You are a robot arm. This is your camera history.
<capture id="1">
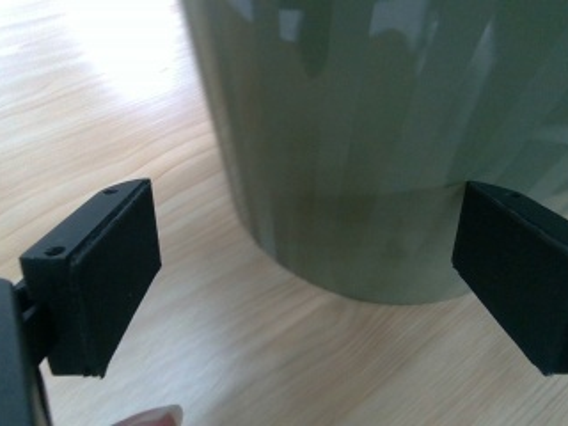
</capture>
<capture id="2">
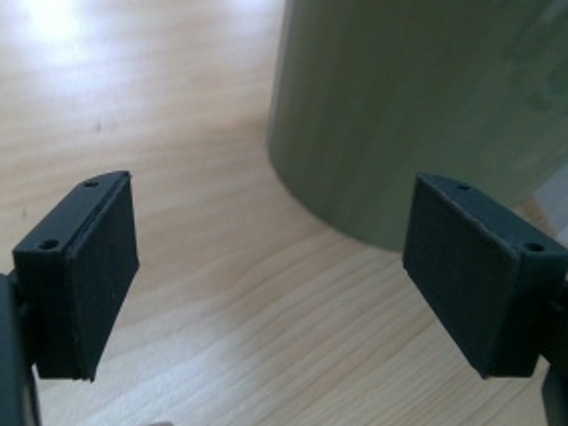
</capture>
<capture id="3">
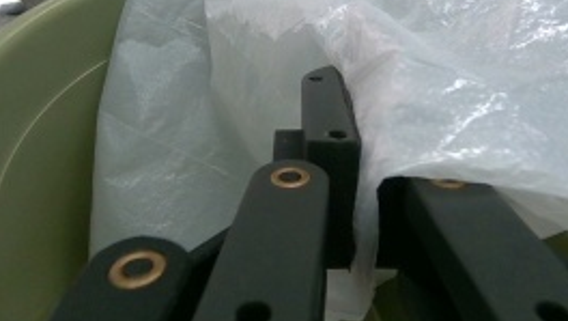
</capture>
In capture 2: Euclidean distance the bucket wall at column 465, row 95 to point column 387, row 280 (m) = 0.11
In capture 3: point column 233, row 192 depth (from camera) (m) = 0.17
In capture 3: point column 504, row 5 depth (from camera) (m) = 0.10
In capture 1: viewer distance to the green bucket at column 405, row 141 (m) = 0.10
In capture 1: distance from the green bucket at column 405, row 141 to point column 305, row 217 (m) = 0.05
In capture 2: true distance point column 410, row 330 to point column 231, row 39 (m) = 0.28
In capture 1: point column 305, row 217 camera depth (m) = 0.14
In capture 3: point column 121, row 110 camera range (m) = 0.17
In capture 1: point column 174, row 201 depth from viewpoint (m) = 0.21
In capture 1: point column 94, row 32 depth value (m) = 0.31
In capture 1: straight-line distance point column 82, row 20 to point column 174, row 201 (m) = 0.22
